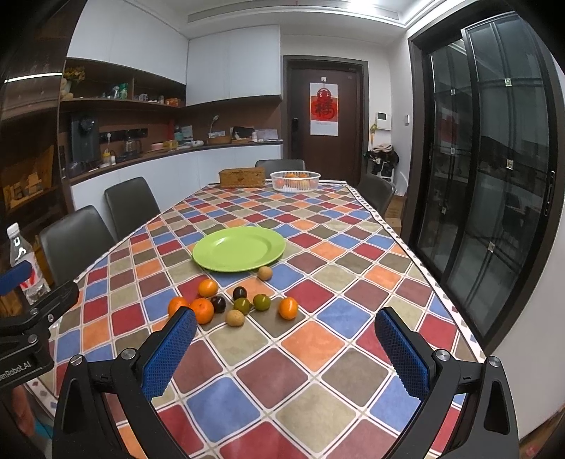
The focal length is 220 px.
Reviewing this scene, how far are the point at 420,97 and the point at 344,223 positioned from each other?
5.605ft

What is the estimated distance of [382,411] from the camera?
17.0 centimetres

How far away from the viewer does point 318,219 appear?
69.3cm

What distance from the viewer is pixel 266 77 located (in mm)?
1623

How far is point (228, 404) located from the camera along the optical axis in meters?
0.187

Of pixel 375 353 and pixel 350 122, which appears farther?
pixel 350 122

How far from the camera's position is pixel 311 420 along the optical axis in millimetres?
171

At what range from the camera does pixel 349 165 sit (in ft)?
7.936

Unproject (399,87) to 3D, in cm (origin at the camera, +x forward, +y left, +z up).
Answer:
(157.2, -116.6, 159.3)

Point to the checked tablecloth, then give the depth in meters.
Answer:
(318,385), 0.213 meters

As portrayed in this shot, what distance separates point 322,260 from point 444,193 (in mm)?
1579

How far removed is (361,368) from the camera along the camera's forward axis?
22.9 cm

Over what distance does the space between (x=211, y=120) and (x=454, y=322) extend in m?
2.587

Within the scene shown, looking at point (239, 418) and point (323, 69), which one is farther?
point (323, 69)

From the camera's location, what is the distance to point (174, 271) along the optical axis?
42.0cm

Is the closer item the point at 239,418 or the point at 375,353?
the point at 239,418

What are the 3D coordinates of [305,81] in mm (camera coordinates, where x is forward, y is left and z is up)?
(1991, -228, 1864)

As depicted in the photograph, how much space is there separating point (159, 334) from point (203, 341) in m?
0.221
